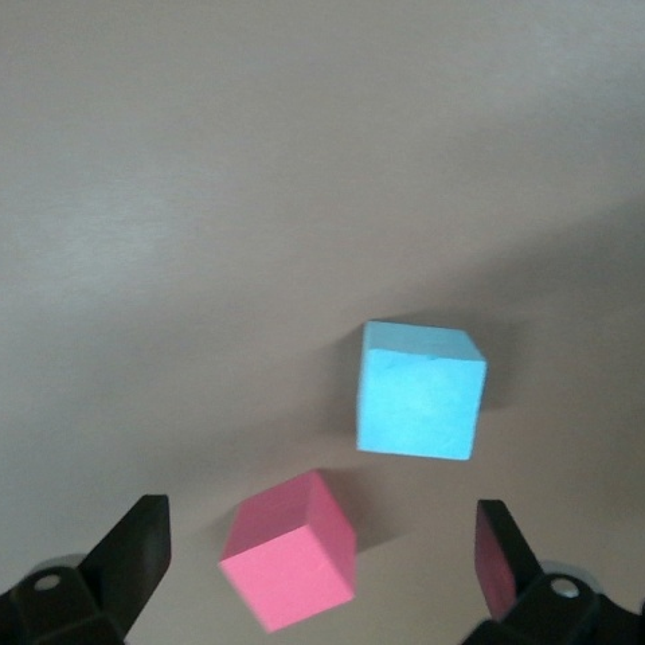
If the image were flipped top to bottom before planning, on which side, left or right, would the light blue block located at (422,372) appear?
right
Seen from the camera, in which direction would pushing the light blue block located at (422,372) sideways never bring it nearer to the pink block located at (288,561): left or right?
right
